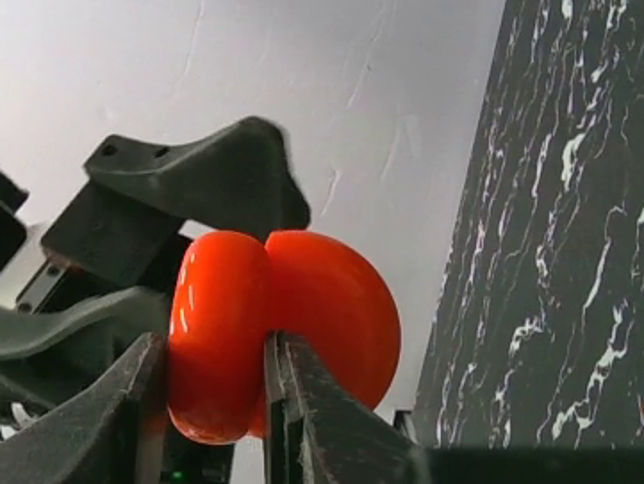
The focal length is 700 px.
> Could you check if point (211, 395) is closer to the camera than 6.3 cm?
No
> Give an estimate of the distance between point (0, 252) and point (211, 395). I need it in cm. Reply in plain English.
I'd say 20.5 cm.
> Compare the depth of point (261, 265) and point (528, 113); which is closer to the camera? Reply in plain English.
It's point (261, 265).
